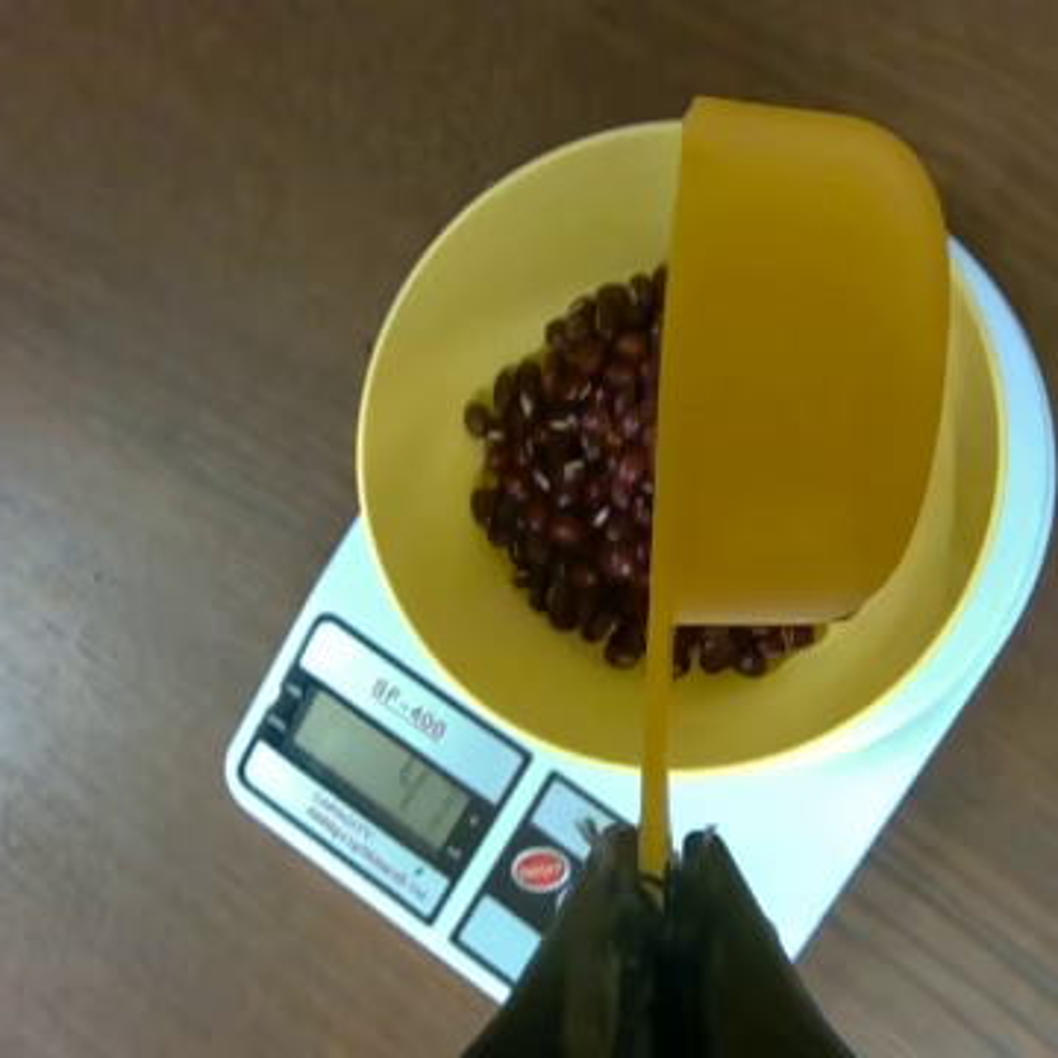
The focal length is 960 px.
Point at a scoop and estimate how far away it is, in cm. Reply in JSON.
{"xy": [809, 254], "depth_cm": 9.5}
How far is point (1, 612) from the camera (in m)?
0.289
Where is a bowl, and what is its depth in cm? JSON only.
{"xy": [559, 230], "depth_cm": 19.5}
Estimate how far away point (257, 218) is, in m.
0.283
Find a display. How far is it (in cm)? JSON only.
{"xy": [392, 777], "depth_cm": 24.7}
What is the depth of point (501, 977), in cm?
24.3
